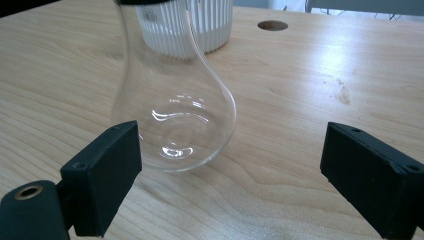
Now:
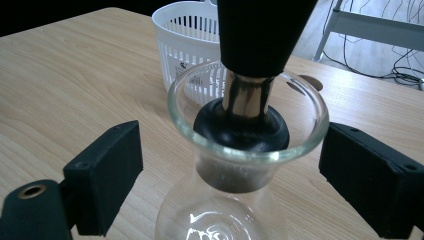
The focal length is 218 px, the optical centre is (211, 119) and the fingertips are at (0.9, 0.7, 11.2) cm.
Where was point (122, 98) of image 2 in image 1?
[93, 54]
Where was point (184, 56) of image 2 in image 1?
out of view
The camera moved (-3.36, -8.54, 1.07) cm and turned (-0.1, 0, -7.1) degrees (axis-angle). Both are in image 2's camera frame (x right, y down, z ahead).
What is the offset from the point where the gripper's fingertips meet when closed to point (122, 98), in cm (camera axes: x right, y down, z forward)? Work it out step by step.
Same point in image 1: (93, 54)
Lens distortion: small
Corrected for the turn = (93, 54) rotated by (0.1, 0, 7.1) degrees = (102, 39)
Disparity in y = 39 - 98 = -59 px
Pixels from centre = 39 - 119 = -80 px
Depth = (focal length * move down - pixels from centre * move ahead) / disparity = (218 * (-8.54) - (-80) * 1.07) / (-59) = (-1861.72 - (-85.6)) / (-59) = -1776.12 / (-59) = 30.1 cm
Right of the camera = (x - centre x) * depth / focal length = (122 - 211) * 30.1 / 218 = -12.3 cm
Down from the camera = (y - centre y) * depth / focal length = (98 - 119) * 30.1 / 218 = -2.9 cm
From the fingertips = (right, down, depth) - fingertips = (-12.3, -2.9, 30.1) - (0.9, 0.7, 11.2) = (-13.2, -3.6, 18.9) cm
Would closing now pinch that exact spot? no
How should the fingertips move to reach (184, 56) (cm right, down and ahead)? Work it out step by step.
Same point in image 1: out of view, so can't triangulate
Depth ~ 23.0 cm
Right of the camera = (x - centre x) * depth / focal length = (184 - 211) * 23.0 / 218 = -2.8 cm
Down from the camera = (y - centre y) * depth / focal length = (56 - 119) * 23.0 / 218 = -6.6 cm
From the fingertips = (right, down, depth) - fingertips = (-2.8, -6.6, 23.0) - (0.9, 0.7, 11.2) = (-3.7, -7.3, 11.8) cm
Would closing now pinch that exact spot? no
